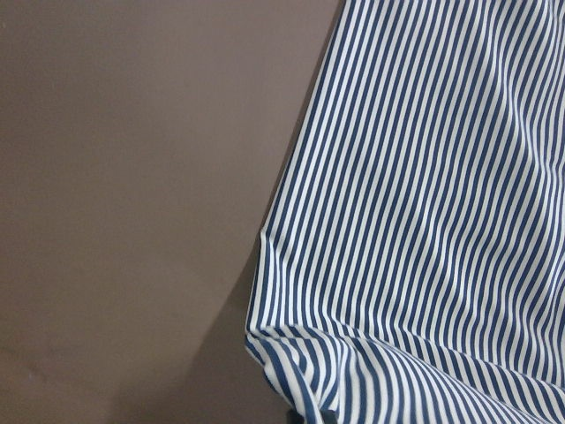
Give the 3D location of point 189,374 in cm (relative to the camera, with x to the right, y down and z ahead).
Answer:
(-5.8, 9.9, 25.3)

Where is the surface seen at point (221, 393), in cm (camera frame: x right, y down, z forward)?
(-3.8, 11.1, 25.5)

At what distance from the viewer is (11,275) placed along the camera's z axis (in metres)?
0.240

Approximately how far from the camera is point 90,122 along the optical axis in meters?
0.244

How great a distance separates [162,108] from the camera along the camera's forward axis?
0.248 m

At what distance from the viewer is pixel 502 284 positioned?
0.320 metres

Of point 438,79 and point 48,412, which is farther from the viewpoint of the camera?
point 438,79

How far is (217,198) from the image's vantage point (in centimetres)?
25.3

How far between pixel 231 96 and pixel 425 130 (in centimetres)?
14.0

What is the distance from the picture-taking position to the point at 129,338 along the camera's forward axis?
0.248m

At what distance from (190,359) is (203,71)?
177mm

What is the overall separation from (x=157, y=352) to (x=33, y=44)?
0.197 meters

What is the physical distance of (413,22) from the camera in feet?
0.931

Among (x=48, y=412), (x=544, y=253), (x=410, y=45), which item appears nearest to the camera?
(x=48, y=412)

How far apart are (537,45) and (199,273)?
299 mm

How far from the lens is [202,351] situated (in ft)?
0.832

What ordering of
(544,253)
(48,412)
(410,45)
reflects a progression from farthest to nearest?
(544,253) → (410,45) → (48,412)

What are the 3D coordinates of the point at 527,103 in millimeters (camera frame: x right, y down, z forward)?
(187, -85, 314)

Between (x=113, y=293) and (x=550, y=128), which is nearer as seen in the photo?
(x=113, y=293)

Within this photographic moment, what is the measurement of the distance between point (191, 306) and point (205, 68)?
0.146 m

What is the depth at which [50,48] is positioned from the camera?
241 millimetres

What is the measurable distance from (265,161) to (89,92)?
112 millimetres

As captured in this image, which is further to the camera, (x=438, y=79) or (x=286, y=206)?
(x=438, y=79)
